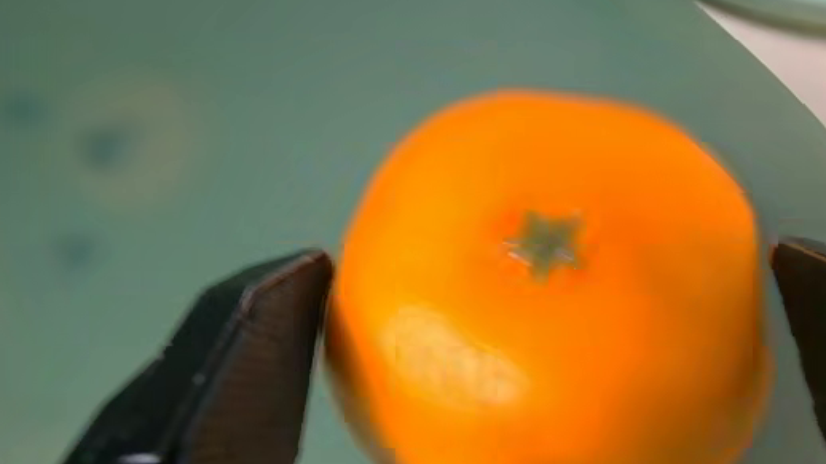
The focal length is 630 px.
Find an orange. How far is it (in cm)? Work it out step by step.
Position in the image: (547, 313)
Opposite edges: (332, 312), (762, 339)
Size in pixels = sqrt((762 - 332)^2 + (339 - 312)^2) = 431 px
True size: about 5.9 cm
Depth = focal length * true size / size in pixels = 630 * 5.9 / 431 = 8.6 cm
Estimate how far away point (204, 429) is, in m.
0.060
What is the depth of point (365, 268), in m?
0.090
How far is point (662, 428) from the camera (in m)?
0.075
